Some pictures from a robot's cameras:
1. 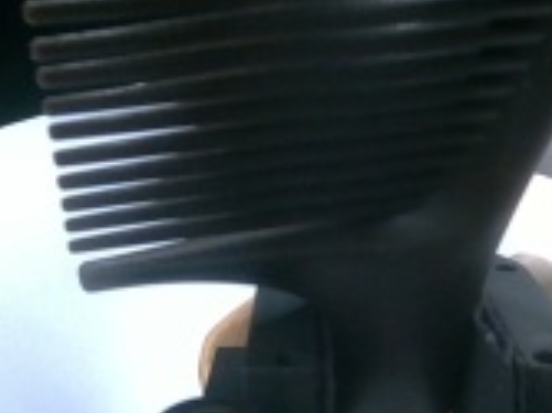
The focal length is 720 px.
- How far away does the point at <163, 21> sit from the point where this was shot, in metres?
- Roughly 0.065 metres.
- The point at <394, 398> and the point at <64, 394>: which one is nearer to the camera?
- The point at <394, 398>.
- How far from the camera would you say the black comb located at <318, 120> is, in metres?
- Roughly 0.070 metres.
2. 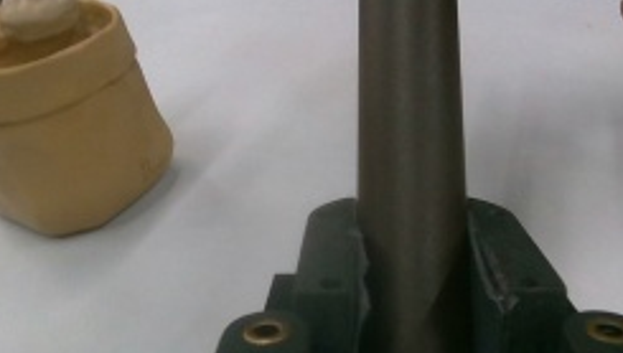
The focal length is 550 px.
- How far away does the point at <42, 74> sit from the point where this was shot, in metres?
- Roughly 0.203 metres.
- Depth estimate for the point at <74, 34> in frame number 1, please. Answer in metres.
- Roughly 0.066 metres.
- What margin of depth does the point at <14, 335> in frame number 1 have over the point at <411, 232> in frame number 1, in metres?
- Roughly 0.206 metres.
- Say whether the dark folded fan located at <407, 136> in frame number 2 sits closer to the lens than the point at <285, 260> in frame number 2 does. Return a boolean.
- True
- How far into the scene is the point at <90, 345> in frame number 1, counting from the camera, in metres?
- Roughly 0.273 metres.
